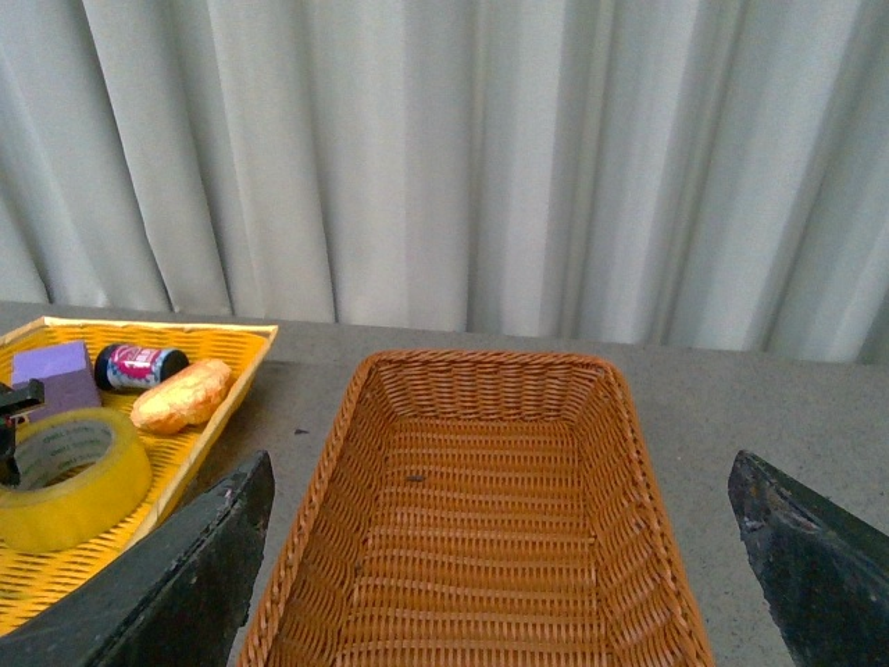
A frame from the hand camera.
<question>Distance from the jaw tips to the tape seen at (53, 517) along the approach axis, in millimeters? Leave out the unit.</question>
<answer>206</answer>
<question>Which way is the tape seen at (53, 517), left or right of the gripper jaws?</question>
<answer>left</answer>
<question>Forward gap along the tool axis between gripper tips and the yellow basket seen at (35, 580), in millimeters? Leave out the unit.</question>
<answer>178</answer>
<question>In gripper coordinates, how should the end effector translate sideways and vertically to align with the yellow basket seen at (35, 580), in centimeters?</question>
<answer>left: 30.3; down: 27.6</answer>
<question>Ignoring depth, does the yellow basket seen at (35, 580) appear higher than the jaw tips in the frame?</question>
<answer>no</answer>
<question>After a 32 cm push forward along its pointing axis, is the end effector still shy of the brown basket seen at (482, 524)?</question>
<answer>no</answer>
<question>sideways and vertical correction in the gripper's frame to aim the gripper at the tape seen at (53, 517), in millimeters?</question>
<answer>left: 296; down: 244</answer>
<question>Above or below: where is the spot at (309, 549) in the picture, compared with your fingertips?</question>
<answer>below</answer>
